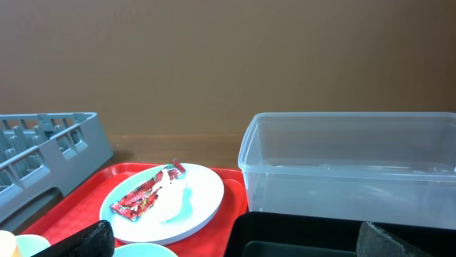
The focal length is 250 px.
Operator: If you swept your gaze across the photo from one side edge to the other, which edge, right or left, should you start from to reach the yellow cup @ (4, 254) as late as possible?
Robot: right
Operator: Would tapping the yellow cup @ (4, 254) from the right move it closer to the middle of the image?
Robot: no
